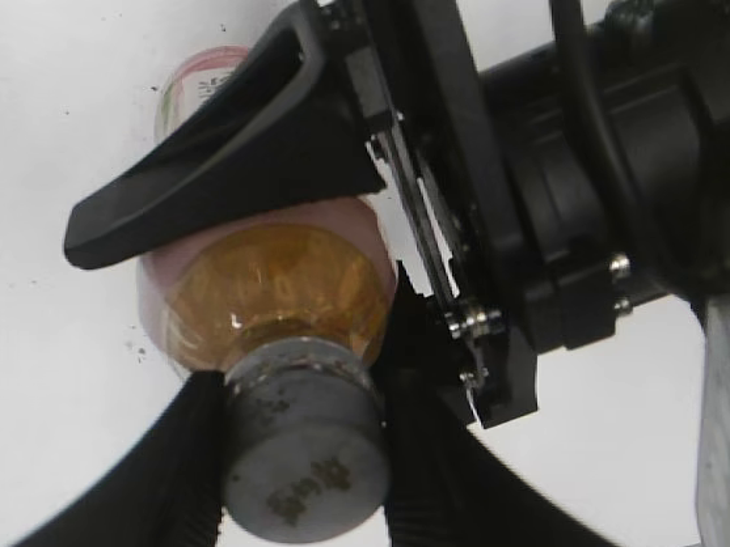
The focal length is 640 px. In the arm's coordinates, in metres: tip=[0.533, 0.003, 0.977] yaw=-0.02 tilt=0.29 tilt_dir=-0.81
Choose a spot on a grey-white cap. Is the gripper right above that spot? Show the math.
Grey-white cap: pixel (307, 459)
Where the gripper would land: (307, 424)
Error right in the picture ≈ -0.004 m
Error up in the picture ≈ 0.013 m (as if seen from straight overhead; perspective puts the point's pixel below the landing spot)
Picture right, in the arm's axes = (cos(yaw), sin(yaw)) = (cos(-0.02), sin(-0.02)) = (1.000, -0.020)
Picture up, in the arm's axes = (-sin(yaw), cos(yaw)) = (0.020, 1.000)
Move = error right · picture right + error up · picture up = -0.004 · (1.000, -0.020) + 0.013 · (0.020, 1.000) = (-0.004, 0.013) m
Target = tip + move = (0.533, 0.003) + (-0.004, 0.013) = (0.529, 0.016) m
Distance to move = √((-0.004)² + 0.013²) = 0.014 m
Lined up (within 0.02 m)? 0.014 < 0.02, so yes
